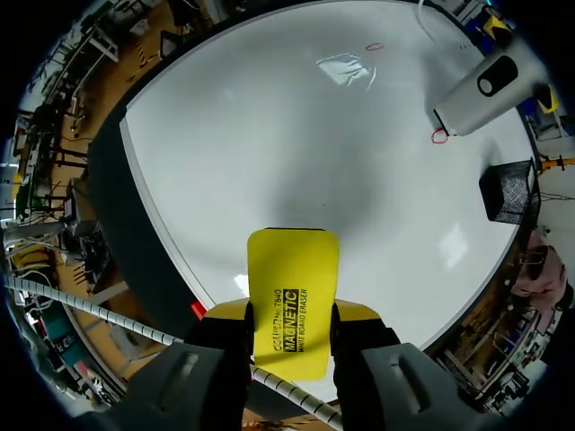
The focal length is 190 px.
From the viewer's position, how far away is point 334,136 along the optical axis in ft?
0.580

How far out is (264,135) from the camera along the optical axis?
17.8 centimetres

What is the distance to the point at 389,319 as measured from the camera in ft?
0.618

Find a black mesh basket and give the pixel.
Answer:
(511,192)

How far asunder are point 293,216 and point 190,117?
17.0 cm

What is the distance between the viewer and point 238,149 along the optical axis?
17.9 cm

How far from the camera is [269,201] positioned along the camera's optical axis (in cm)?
18.2

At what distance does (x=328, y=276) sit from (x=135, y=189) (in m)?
0.253

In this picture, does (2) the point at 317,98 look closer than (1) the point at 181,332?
Yes

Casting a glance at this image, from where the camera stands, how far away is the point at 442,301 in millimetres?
187

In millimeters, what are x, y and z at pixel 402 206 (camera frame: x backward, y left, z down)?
(-180, -120, -14)

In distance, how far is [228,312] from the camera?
0.083 m

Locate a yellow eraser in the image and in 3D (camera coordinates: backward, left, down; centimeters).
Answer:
[292, 301], at (-9.2, 0.0, 4.2)

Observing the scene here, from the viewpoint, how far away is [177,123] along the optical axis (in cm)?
17.8

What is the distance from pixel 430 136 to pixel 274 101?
19.4cm

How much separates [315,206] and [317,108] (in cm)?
10.6

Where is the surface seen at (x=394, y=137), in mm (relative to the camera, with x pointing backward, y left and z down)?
(-175, -115, -92)
